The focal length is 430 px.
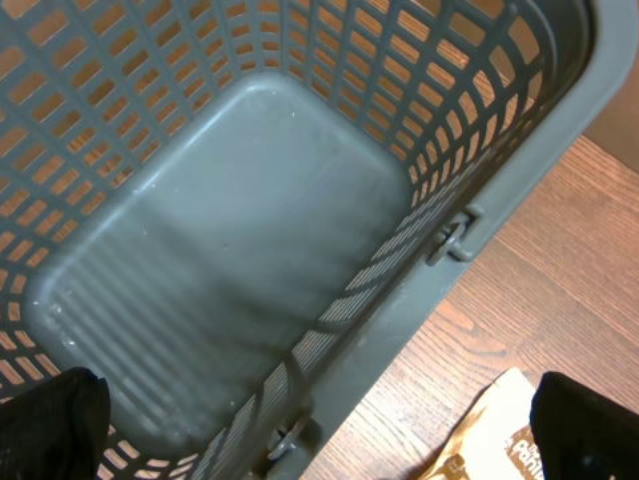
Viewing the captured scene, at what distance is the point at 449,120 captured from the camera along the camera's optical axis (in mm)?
375

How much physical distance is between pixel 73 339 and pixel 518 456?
43.0 cm

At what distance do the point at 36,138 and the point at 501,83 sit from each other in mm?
317

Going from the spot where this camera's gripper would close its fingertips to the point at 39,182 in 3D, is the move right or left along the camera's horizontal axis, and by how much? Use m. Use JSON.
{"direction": "left", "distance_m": 0.220}

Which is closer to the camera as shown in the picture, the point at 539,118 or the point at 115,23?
the point at 539,118

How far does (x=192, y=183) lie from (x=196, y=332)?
0.153 metres

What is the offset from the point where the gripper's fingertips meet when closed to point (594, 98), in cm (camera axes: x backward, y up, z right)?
(-6.5, 8.6, 10.4)

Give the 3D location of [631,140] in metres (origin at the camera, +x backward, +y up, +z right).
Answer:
(-0.466, 0.107, 0.335)

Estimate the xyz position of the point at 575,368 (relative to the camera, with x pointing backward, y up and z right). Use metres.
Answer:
(-0.432, -0.128, 0.256)

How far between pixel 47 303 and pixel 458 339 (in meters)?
0.406

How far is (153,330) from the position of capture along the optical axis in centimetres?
41.2

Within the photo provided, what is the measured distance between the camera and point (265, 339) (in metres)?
0.414

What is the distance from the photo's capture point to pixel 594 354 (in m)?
0.436

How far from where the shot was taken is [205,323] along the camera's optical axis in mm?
416

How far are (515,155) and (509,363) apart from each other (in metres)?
0.340

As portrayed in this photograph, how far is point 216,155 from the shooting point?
45.7cm

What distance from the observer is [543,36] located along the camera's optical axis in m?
0.209

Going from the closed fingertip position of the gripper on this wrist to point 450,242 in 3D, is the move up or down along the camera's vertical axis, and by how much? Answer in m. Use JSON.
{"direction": "up", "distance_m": 0.033}

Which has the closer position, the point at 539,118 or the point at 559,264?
the point at 539,118

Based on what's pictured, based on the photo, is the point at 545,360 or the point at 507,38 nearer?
the point at 507,38

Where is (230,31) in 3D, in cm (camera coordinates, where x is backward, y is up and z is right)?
(-39.3, 19.1, -8.1)

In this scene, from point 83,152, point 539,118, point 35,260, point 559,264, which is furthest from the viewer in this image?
point 559,264

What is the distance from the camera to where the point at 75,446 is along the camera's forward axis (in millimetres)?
88

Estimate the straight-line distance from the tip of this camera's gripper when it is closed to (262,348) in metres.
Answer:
0.328

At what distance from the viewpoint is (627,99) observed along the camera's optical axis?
43.4 centimetres

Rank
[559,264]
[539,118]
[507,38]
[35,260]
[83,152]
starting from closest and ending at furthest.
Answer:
[539,118]
[507,38]
[83,152]
[35,260]
[559,264]

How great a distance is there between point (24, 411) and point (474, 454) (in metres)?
0.413
